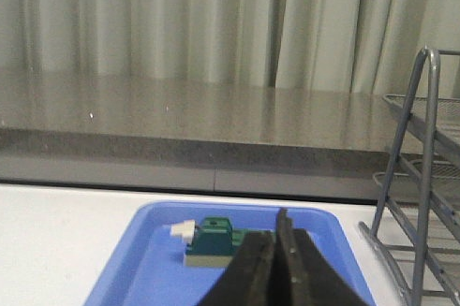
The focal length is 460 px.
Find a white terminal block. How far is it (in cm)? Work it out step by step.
Position in the image: (183, 229)
Edge pixels: (170, 232), (194, 232)
Size in pixels = 194 - 170 = 24 px
Actual size ~ 2.7 cm
Depth = focal length * actual size / size in pixels = 460 * 2.7 / 24 = 51.8 cm
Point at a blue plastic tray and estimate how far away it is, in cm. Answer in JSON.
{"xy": [145, 290], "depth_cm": 47.5}
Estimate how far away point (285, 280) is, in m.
0.097
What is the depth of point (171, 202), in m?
0.620
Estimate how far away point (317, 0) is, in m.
1.120
